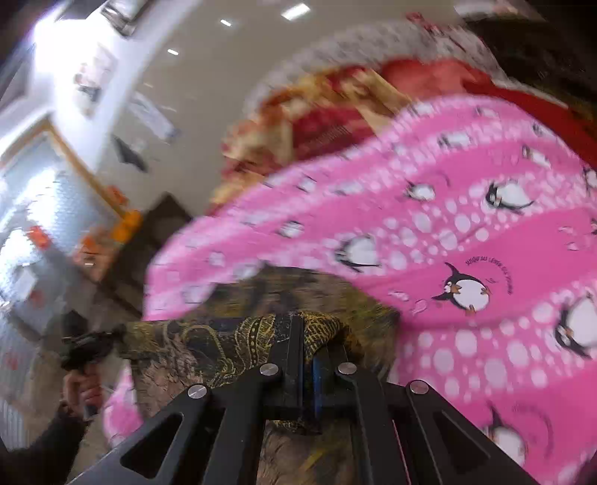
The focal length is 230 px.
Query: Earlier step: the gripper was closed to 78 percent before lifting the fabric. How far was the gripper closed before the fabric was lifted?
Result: It was closed to 78 percent.
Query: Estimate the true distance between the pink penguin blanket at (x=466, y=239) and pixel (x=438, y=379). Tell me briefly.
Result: 5.1 inches or so.
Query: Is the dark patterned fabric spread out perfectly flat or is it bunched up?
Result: It is bunched up where the gripper is holding it.
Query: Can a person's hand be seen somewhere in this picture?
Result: Yes, a hand is visible at the left side.
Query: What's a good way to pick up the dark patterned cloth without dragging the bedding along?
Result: Pinch one edge and lift slowly.
